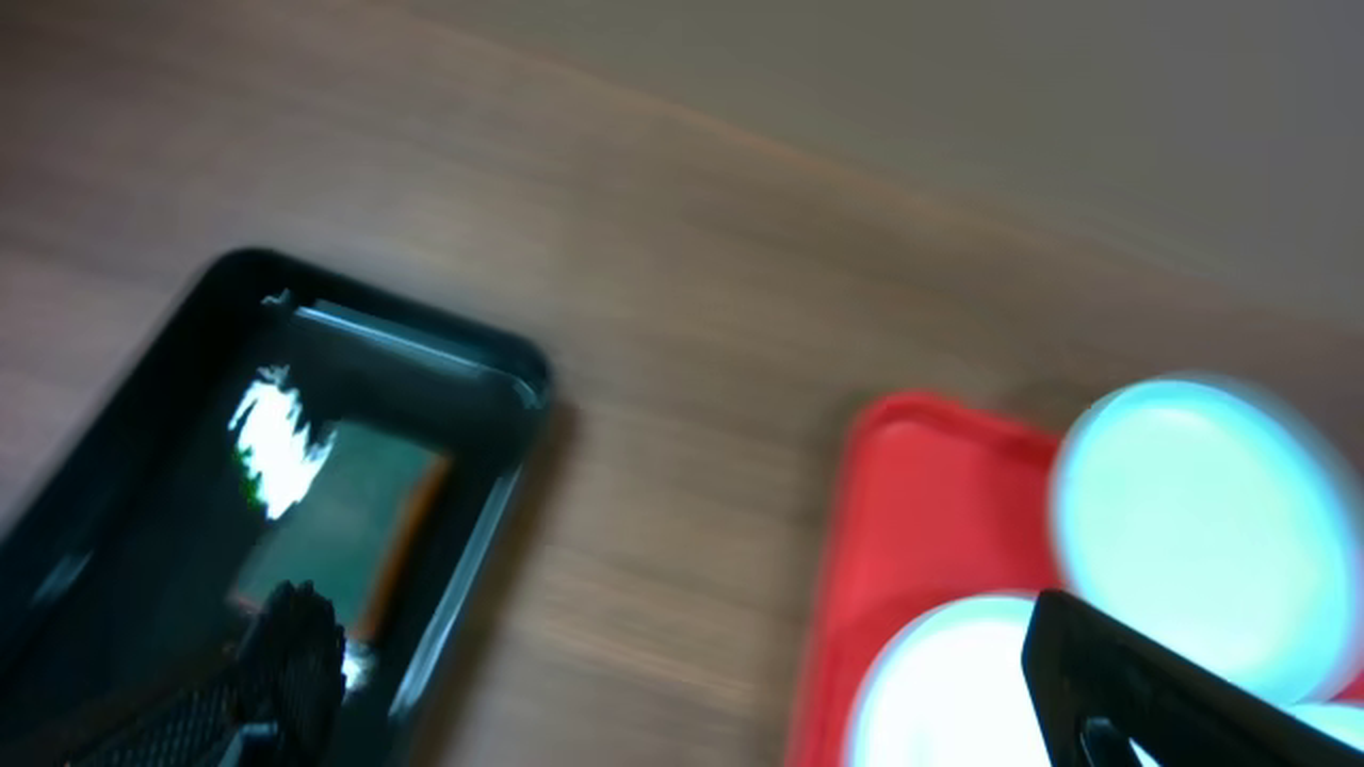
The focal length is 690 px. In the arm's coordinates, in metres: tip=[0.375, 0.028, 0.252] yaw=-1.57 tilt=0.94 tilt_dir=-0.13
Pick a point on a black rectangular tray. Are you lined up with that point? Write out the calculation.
Black rectangular tray: at (322, 384)
Where the gripper would land if it went straight down: (577, 709)
Error right in the image ≈ -0.148 m
Error up in the image ≈ 0.156 m
Image right, in the arm's axes = (cos(yaw), sin(yaw)) = (cos(-1.57), sin(-1.57)) = (0.001, -1.000)
Image up, in the arm's axes = (-sin(yaw), cos(yaw)) = (1.000, 0.001)
Move = error right × image right + error up × image up = -0.148 × (0.001, -1.000) + 0.156 × (1.000, 0.001) = (0.156, 0.148) m
Target = tip + move = (0.375, 0.028) + (0.156, 0.148) = (0.531, 0.176) m
Distance to move = √(0.156² + 0.148²) = 0.215 m
Lined up (within 0.02 m)? 0.215 ≥ 0.02, so no
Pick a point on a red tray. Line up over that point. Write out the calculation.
Red tray: at (864, 557)
Where the gripper would land if it went straight down: (577, 709)
Error right in the image ≈ 0.151 m
Error up in the image ≈ 0.078 m
Image right, in the arm's axes = (cos(yaw), sin(yaw)) = (cos(-1.57), sin(-1.57)) = (0.001, -1.000)
Image up, in the arm's axes = (-sin(yaw), cos(yaw)) = (1.000, 0.001)
Move = error right × image right + error up × image up = 0.151 × (0.001, -1.000) + 0.078 × (1.000, 0.001) = (0.078, -0.151) m
Target = tip + move = (0.375, 0.028) + (0.078, -0.151) = (0.453, -0.123) m
Distance to move = √(0.078² + (-0.151)²) = 0.170 m
Lined up before the move (within 0.02 m)? 0.170 ≥ 0.02, so no
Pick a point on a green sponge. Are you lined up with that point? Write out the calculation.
Green sponge: at (344, 501)
Where the gripper would land if it went straight down: (577, 709)
Error right in the image ≈ -0.114 m
Error up in the image ≈ 0.083 m
Image right, in the arm's axes = (cos(yaw), sin(yaw)) = (cos(-1.57), sin(-1.57)) = (0.001, -1.000)
Image up, in the arm's axes = (-sin(yaw), cos(yaw)) = (1.000, 0.001)
Move = error right × image right + error up × image up = -0.114 × (0.001, -1.000) + 0.083 × (1.000, 0.001) = (0.083, 0.114) m
Target = tip + move = (0.375, 0.028) + (0.083, 0.114) = (0.458, 0.142) m
Distance to move = √(0.083² + 0.114²) = 0.141 m
Lined up (within 0.02 m)? 0.141 ≥ 0.02, so no
